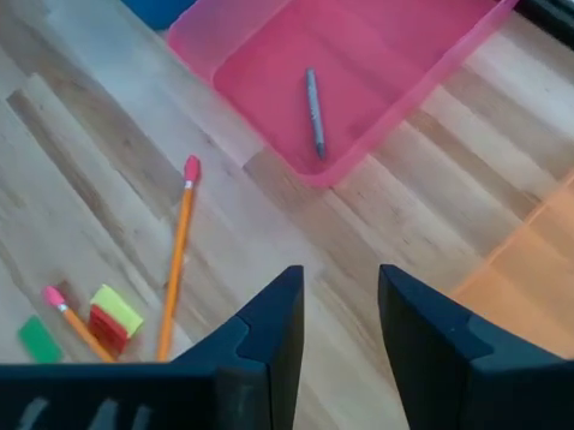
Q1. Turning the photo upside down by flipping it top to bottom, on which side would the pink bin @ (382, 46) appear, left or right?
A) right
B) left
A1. A)

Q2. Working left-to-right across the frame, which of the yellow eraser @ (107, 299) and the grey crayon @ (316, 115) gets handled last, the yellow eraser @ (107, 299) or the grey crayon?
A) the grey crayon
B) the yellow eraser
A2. A)

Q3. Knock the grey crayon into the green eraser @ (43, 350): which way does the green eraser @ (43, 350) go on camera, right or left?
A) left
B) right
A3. A)

